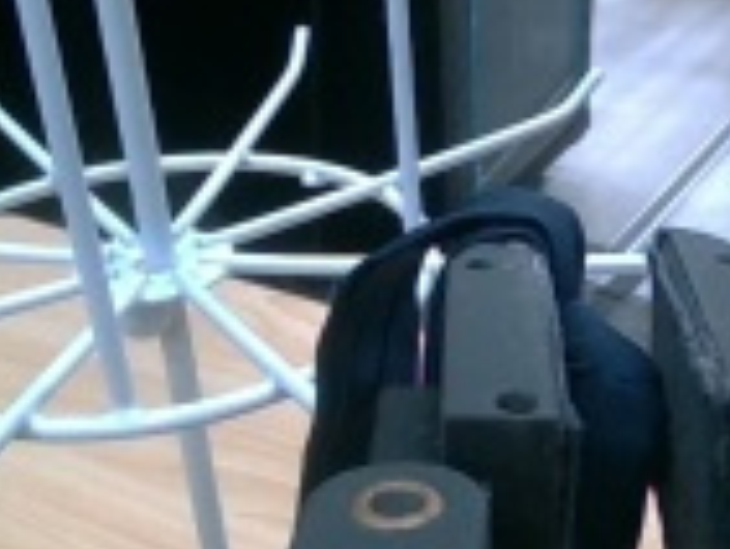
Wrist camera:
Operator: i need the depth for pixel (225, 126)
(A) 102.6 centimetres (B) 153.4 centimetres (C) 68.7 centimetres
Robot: (B) 153.4 centimetres
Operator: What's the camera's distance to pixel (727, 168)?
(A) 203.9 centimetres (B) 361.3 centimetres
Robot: (A) 203.9 centimetres
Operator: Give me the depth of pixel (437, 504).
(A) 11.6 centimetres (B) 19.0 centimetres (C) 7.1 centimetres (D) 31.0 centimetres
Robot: (C) 7.1 centimetres
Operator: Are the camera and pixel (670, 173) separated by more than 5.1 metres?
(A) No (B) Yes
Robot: (A) No
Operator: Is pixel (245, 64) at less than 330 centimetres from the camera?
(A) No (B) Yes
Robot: (B) Yes
